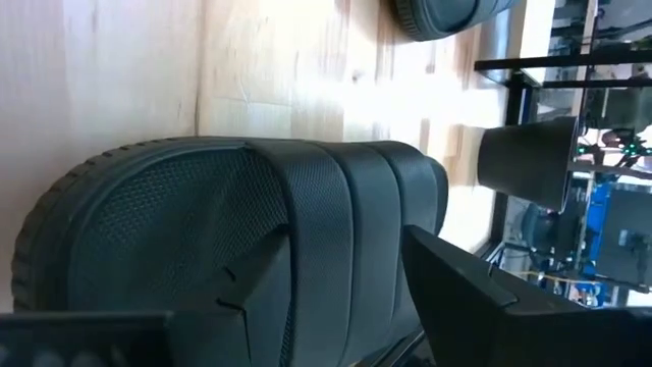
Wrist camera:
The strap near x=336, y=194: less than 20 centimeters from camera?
Yep
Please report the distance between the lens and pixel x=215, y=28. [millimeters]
~129 millimeters
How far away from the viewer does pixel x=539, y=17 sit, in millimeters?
~413 millimeters
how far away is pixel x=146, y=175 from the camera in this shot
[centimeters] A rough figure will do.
~10 centimeters
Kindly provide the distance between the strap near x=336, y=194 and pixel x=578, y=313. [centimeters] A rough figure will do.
~9 centimeters
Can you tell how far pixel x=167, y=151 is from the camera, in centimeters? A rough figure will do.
~10 centimeters
